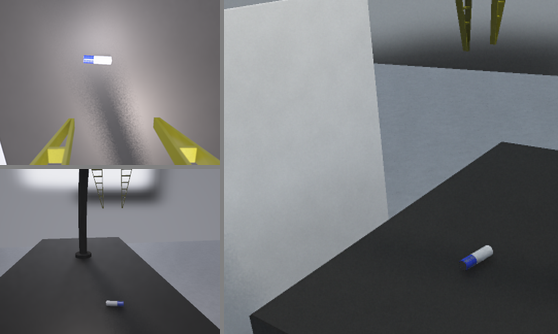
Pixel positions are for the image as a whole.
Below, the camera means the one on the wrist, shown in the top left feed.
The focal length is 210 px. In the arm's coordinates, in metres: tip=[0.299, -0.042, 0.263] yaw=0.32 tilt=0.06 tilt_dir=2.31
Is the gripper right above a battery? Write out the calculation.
Battery: pixel (97, 59)
Going straight down, the gripper lands at: (102, 63)
Gap right in the image ≈ -0.008 m
Gap up in the image ≈ 0.007 m
Image right, in the arm's axes = (cos(yaw), sin(yaw)) = (cos(0.32), sin(0.32)) = (0.949, 0.315)
Image up, in the arm's axes = (-sin(yaw), cos(yaw)) = (-0.315, 0.949)
Move = gap right × image right + gap up × image up = -0.008 × (0.949, 0.315) + 0.007 × (-0.315, 0.949) = (-0.010, 0.004) m
New position = tip + move = (0.299, -0.042) + (-0.010, 0.004) = (0.289, -0.038) m
Distance to move = √((-0.010)² + 0.004²) = 0.011 m
Lined up (within 0.02 m)? 0.011 < 0.02, so yes
